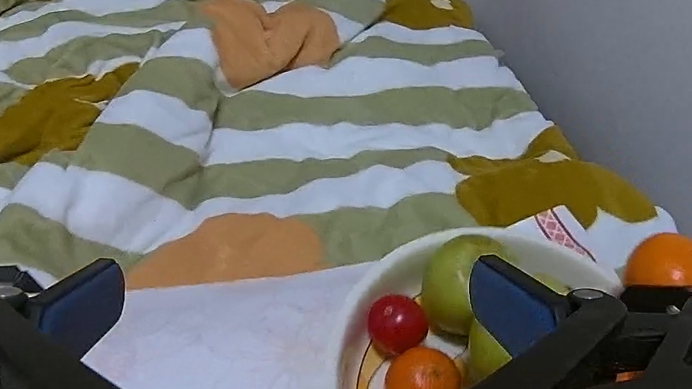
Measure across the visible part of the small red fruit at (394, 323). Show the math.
True span ≈ 3.0 cm
Endpoints: (369, 336), (423, 310)
Span in the image = √((423 - 369)² + (336 - 310)²) = 60 px
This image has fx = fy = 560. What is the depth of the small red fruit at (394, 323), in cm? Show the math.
Distance from the camera = focal length · true span / span in the image = 560 · 3.0 / 60 = 28.0 cm
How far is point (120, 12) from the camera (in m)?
0.862
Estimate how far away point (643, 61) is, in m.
0.736
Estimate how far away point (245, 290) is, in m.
0.325
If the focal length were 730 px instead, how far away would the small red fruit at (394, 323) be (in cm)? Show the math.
Distance from the camera = focal length · true span / span in the image = 730 · 3.0 / 60 = 36.5 cm
